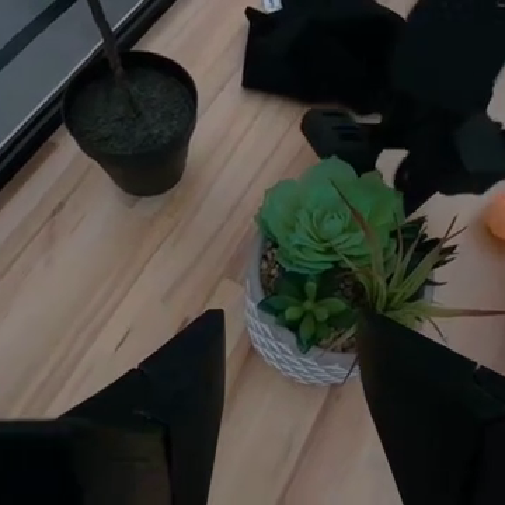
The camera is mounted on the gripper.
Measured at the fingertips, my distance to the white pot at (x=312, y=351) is 18.7 cm.
